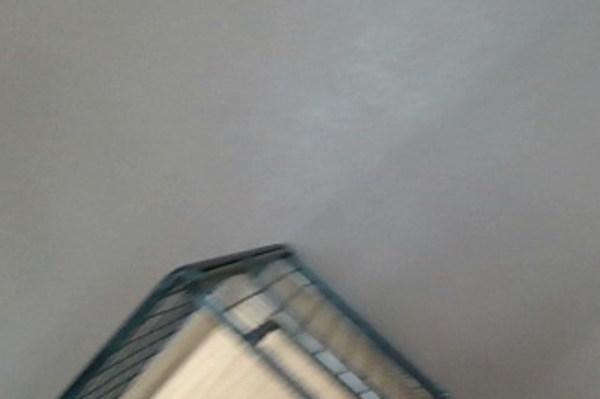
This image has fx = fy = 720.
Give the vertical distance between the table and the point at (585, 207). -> 0.000 m
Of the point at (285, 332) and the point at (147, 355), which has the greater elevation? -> The point at (285, 332)
